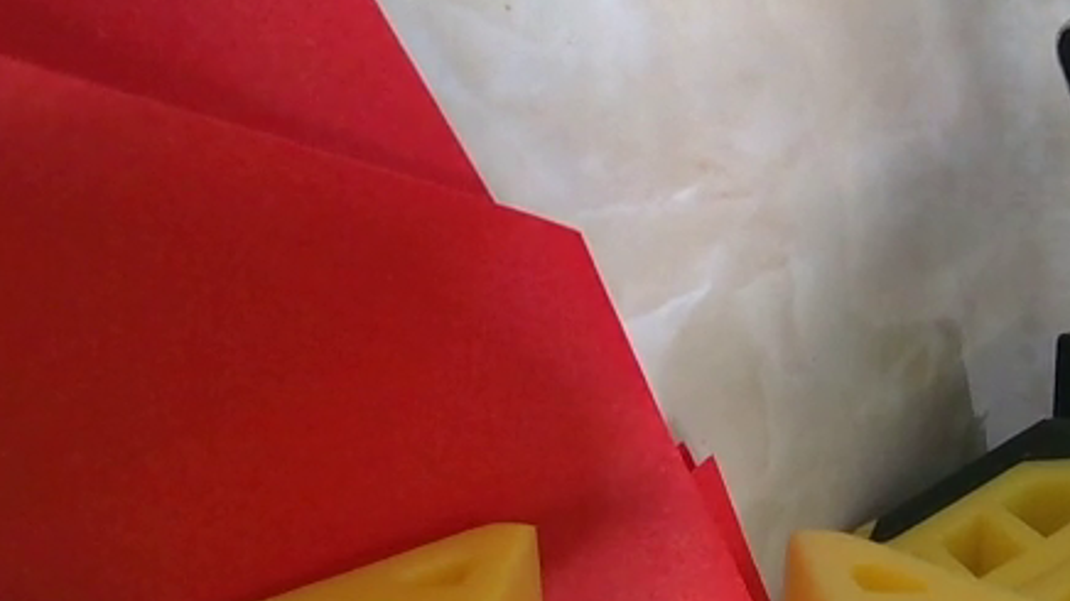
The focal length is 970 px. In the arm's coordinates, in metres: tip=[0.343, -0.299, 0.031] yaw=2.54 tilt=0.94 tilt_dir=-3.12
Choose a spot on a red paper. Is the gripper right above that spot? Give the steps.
Red paper: at (217, 364)
Spot straight below the gripper: (604, 553)
Offset right in the image ≈ -0.039 m
Offset up in the image ≈ 0.023 m
Image right, in the arm's axes = (cos(yaw), sin(yaw)) = (cos(2.54), sin(2.54)) = (-0.824, 0.566)
Image up, in the arm's axes = (-sin(yaw), cos(yaw)) = (-0.566, -0.824)
Move = offset right * image right + offset up * image up = -0.039 * (-0.824, 0.566) + 0.023 * (-0.566, -0.824) = (0.019, -0.041) m
Goal = tip + move = (0.343, -0.299) + (0.019, -0.041) = (0.362, -0.340) m
Length of the move = sqrt(0.019^2 + (-0.041)^2) = 0.045 m
Lined up (within 0.02 m)? 0.045 >= 0.02, so no
